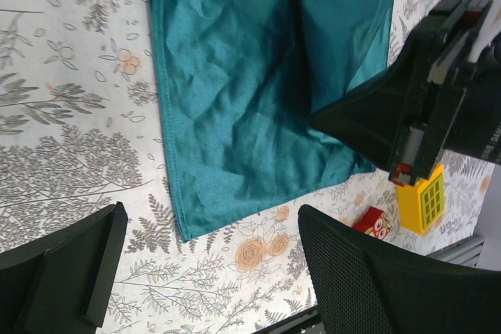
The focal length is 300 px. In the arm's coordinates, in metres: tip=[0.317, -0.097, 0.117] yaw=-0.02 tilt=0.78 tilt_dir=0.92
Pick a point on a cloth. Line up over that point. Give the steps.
Cloth: pixel (242, 50)
Spot straight below the gripper: (143, 163)
Gap right in the picture ≈ 0.089 m
Gap up in the picture ≈ 0.089 m
Picture right, in the arm's axes = (cos(yaw), sin(yaw)) = (cos(-0.02), sin(-0.02)) = (1.000, -0.020)
Picture up, in the arm's axes = (-sin(yaw), cos(yaw)) = (0.020, 1.000)
Move = gap right * picture right + gap up * picture up = 0.089 * (1.000, -0.020) + 0.089 * (0.020, 1.000) = (0.091, 0.087) m
New position = tip + move = (0.317, -0.097) + (0.091, 0.087) = (0.408, -0.010) m
Length of the move = sqrt(0.091^2 + 0.087^2) = 0.126 m
Lined up already (within 0.02 m)? 0.126 >= 0.02, so no
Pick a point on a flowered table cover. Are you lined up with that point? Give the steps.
Flowered table cover: pixel (40, 132)
Spot straight below the gripper: (143, 163)
Gap right in the picture ≈ -0.069 m
Gap up in the picture ≈ 0.029 m
Picture right, in the arm's axes = (cos(yaw), sin(yaw)) = (cos(-0.02), sin(-0.02)) = (1.000, -0.020)
Picture up, in the arm's axes = (-sin(yaw), cos(yaw)) = (0.020, 1.000)
Move = gap right * picture right + gap up * picture up = -0.069 * (1.000, -0.020) + 0.029 * (0.020, 1.000) = (-0.068, 0.030) m
New position = tip + move = (0.317, -0.097) + (-0.068, 0.030) = (0.249, -0.067) m
Length of the move = sqrt((-0.068)^2 + 0.030^2) = 0.074 m
Lined up (within 0.02 m)? 0.074 >= 0.02, so no
